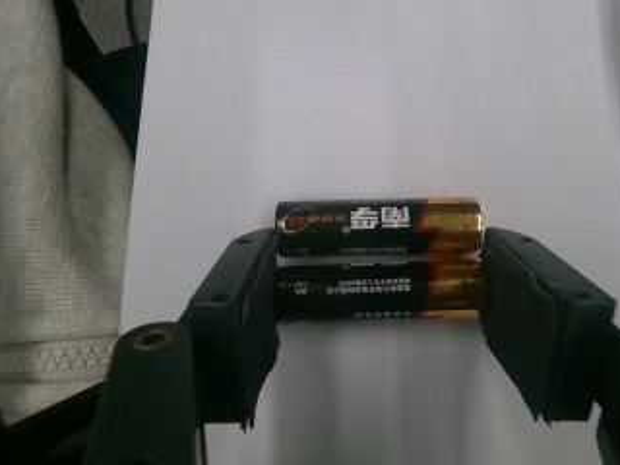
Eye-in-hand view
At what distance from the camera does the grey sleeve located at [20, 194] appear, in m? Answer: around 0.141 metres
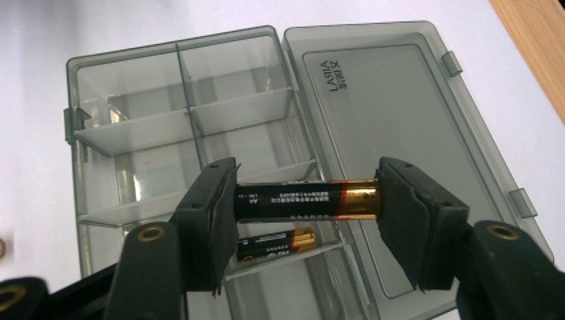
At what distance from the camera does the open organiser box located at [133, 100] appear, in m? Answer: around 0.212 metres
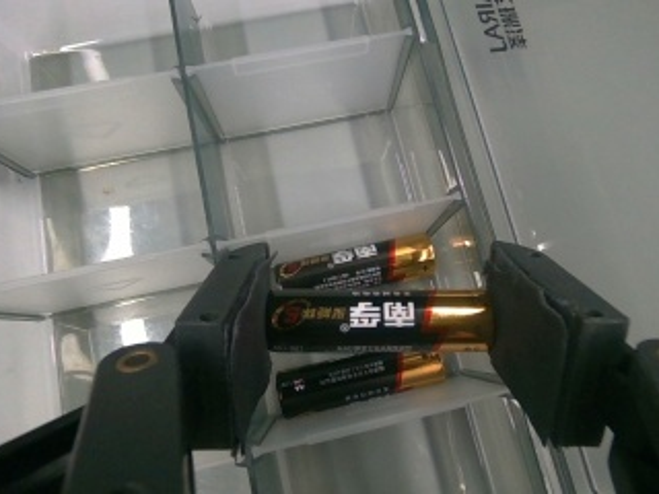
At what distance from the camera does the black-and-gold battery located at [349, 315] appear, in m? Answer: around 0.083 metres
